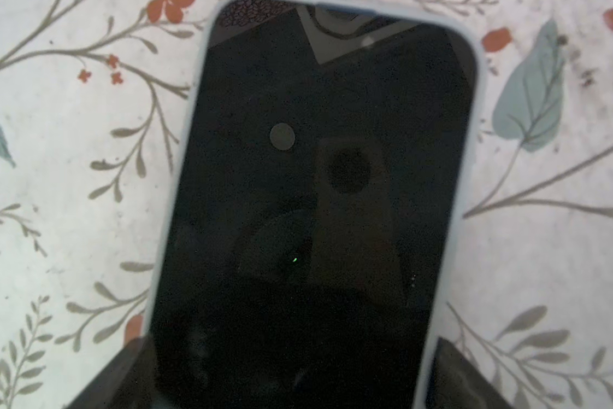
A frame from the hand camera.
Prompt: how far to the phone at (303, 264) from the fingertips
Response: 2.3 cm

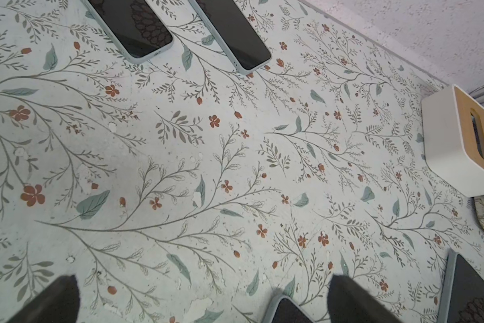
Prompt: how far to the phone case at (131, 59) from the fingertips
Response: 28.1 cm

